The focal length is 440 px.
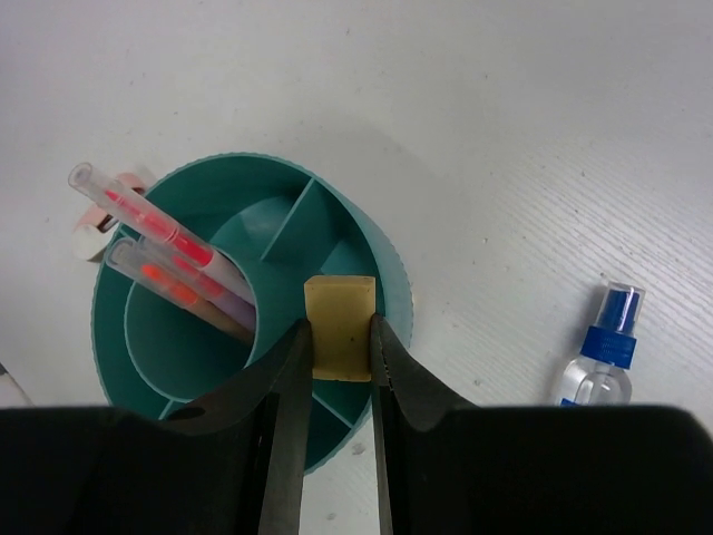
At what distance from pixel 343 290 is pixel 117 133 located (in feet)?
0.945

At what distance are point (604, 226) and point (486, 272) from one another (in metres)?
0.067

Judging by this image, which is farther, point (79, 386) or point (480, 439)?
point (79, 386)

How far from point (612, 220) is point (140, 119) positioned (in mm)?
328

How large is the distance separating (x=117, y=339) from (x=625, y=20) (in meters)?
0.323

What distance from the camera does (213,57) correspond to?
316 millimetres

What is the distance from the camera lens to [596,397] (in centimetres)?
21.0

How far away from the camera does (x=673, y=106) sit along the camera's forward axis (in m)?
0.234

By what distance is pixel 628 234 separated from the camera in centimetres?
23.6

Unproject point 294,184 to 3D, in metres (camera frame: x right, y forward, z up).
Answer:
(-0.033, 0.225, 0.044)

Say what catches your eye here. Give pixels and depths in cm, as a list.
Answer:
- small tan rectangular eraser (340, 313): 14.3 cm
- blue cap (603, 357): 21.2 cm
- thin pinkish-orange pencils (168, 251): 16.0 cm

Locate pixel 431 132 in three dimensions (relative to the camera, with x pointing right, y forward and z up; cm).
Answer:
(4.5, 26.9, 8.5)

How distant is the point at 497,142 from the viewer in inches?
10.14

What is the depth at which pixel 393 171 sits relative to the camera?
273mm

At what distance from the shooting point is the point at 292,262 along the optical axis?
0.209 meters

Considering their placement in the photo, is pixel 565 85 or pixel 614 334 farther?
pixel 565 85

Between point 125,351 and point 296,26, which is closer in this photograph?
point 125,351

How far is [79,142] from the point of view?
345 millimetres
